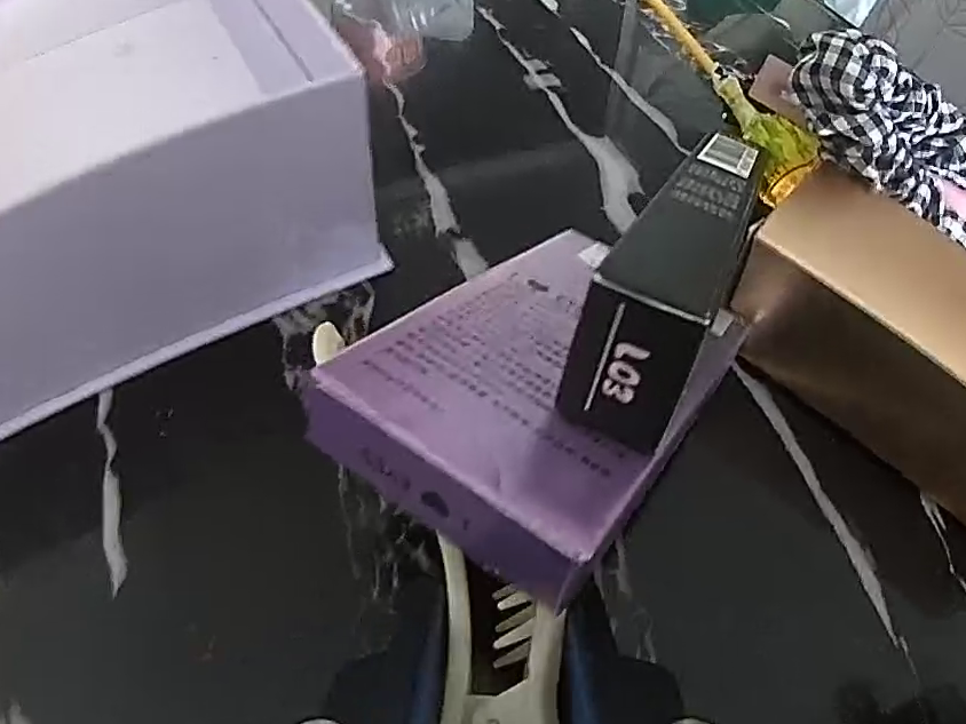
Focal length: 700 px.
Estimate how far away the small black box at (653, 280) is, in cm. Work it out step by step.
Physical span ~ 1.8 cm
Edge pixels: (604, 256), (719, 312)
Span in the image = sqrt((719 - 604)**2 + (312 - 256)**2) = 128 px
Distance = focal length * physical span / span in the image = 700 * 1.8 / 128 = 9.8 cm
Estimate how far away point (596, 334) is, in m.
0.097
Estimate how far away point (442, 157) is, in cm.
20.4
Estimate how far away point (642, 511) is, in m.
0.144
